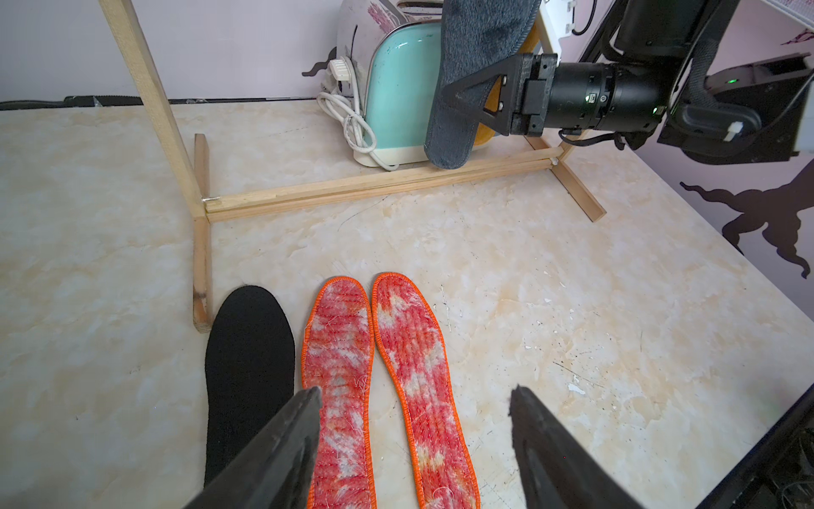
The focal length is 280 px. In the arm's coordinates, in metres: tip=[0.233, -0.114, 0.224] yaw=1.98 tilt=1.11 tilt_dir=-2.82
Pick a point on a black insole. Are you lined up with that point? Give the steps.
Black insole: at (250, 348)
Where the gripper would land if it went straight down: (370, 444)
Offset right in the picture ≈ -0.126 m
Offset up in the picture ≈ 0.073 m
Picture right, in the arm's axes = (cos(yaw), sin(yaw)) = (cos(1.98), sin(1.98)) = (-0.398, 0.917)
Picture up, in the arm's axes = (-sin(yaw), cos(yaw)) = (-0.917, -0.398)
Move = offset right × picture right + offset up × picture up = -0.126 × (-0.398, 0.917) + 0.073 × (-0.917, -0.398) = (-0.017, -0.145) m
Goal = tip + move = (0.233, -0.114) + (-0.017, -0.145) = (0.216, -0.259) m
Length of the move = √((-0.017)² + (-0.145)²) = 0.146 m
Lined up (within 0.02 m)? 0.146 ≥ 0.02, so no
